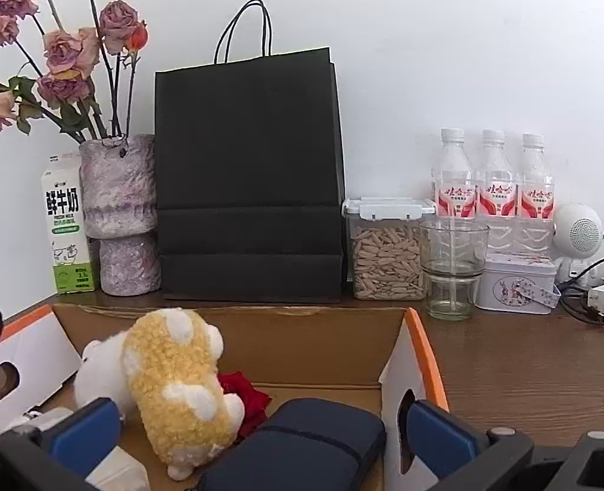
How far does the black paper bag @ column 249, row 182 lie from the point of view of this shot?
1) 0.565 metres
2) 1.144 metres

1

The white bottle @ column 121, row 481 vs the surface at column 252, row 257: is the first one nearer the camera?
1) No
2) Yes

2

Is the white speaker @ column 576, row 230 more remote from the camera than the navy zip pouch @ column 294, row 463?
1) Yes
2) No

1

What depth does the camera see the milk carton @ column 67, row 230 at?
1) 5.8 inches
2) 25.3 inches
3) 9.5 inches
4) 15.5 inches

2

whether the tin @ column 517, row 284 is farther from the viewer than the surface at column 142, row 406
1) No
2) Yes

2

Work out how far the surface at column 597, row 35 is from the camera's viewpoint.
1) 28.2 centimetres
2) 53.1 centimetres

2

